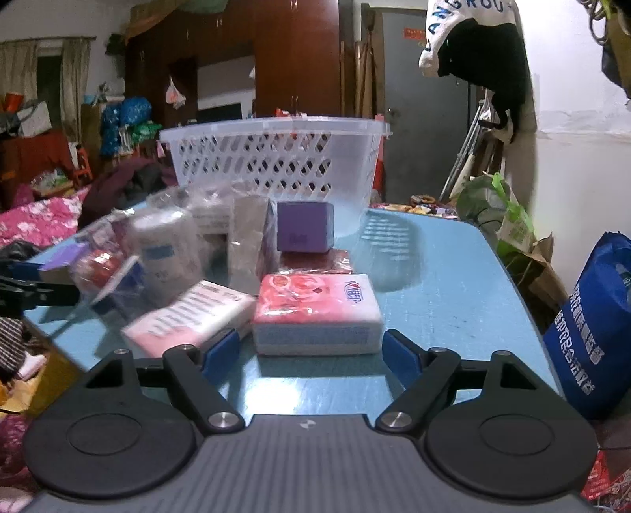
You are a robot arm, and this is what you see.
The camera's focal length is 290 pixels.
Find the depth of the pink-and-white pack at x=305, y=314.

Around 0.160 m.

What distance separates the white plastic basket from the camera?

Around 0.284 m.

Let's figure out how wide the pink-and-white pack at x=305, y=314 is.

Around 0.070 m.

